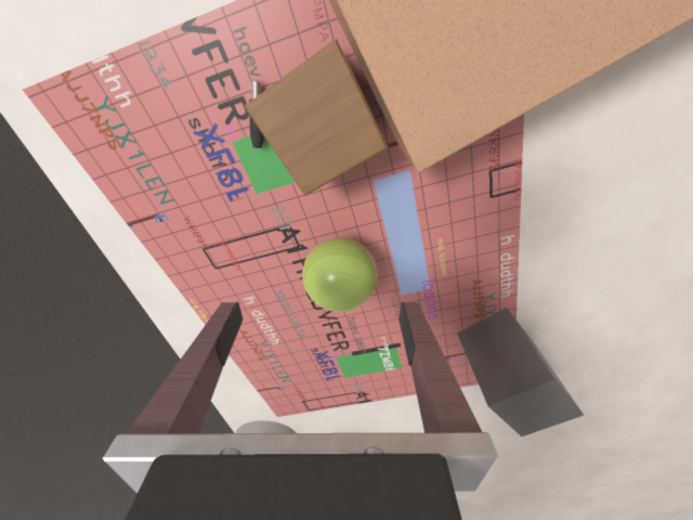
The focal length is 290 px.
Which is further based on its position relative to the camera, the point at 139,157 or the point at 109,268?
the point at 109,268

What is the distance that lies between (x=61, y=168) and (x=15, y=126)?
3.2cm

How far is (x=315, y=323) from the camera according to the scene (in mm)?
290

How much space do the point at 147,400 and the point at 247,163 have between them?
225.5 cm

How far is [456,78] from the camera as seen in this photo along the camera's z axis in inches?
4.80

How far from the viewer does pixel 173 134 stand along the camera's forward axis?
194 millimetres

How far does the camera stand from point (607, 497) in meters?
0.534

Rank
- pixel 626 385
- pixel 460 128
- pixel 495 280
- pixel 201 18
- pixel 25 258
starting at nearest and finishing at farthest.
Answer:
pixel 460 128 < pixel 201 18 < pixel 495 280 < pixel 626 385 < pixel 25 258

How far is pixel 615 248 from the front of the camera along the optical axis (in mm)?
243

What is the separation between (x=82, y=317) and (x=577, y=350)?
1960 millimetres

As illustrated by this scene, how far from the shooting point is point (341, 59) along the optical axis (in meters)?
0.128

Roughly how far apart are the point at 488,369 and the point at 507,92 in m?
0.216

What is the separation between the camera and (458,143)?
13.6cm

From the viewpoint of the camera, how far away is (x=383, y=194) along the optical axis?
0.216 m

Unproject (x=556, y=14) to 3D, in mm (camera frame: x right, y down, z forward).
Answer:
(80, -94, 110)

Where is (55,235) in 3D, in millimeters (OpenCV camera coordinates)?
(-1209, -101, 1199)

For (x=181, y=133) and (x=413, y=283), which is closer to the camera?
(x=181, y=133)
